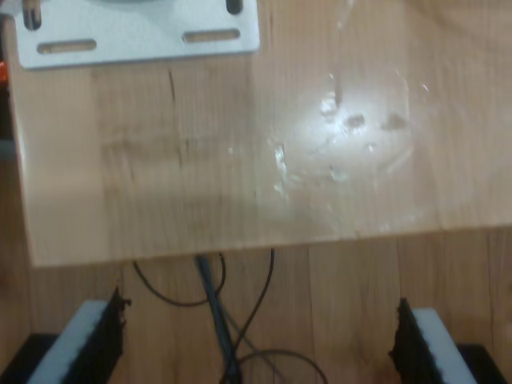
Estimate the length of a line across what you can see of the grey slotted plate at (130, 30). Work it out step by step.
Actual size ≈ 13.4 cm
Opposite edges: (17, 34), (258, 34)
Apparent size = 258 - 17 = 241 px
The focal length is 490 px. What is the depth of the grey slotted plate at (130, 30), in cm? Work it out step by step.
Distance = focal length · actual size / apparent size = 490 · 13.4 / 241 = 27.2 cm
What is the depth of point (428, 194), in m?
0.29
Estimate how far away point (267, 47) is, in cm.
28.4
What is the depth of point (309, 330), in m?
1.07
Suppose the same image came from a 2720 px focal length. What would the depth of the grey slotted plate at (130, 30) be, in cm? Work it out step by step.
Distance = focal length · actual size / apparent size = 2720 · 13.4 / 241 = 151.2 cm
